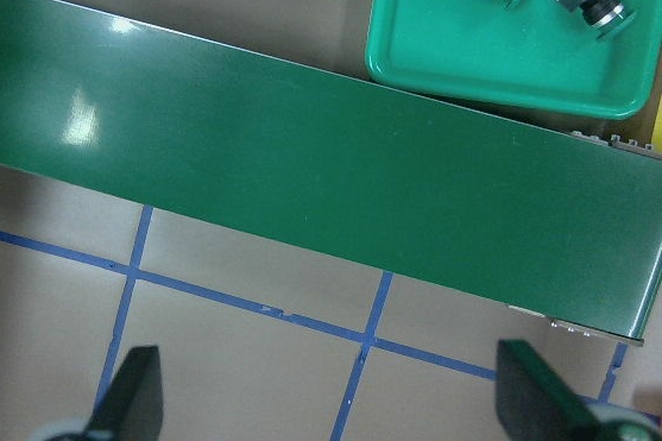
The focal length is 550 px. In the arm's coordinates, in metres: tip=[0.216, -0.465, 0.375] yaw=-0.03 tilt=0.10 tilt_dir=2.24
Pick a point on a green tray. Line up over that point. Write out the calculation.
Green tray: at (446, 42)
Spot straight below the gripper: (322, 210)
Gap right in the image ≈ 0.117 m
Gap up in the image ≈ 0.148 m
Image right, in the arm's axes = (cos(yaw), sin(yaw)) = (cos(-0.03), sin(-0.03)) = (1.000, -0.030)
Image up, in the arm's axes = (-sin(yaw), cos(yaw)) = (0.030, 1.000)
Move = gap right * image right + gap up * image up = 0.117 * (1.000, -0.030) + 0.148 * (0.030, 1.000) = (0.121, 0.144) m
Goal = tip + move = (0.216, -0.465) + (0.121, 0.144) = (0.337, -0.321) m
Distance to move = sqrt(0.121^2 + 0.144^2) = 0.188 m
Already lined up (within 0.02 m)? 0.188 >= 0.02, so no
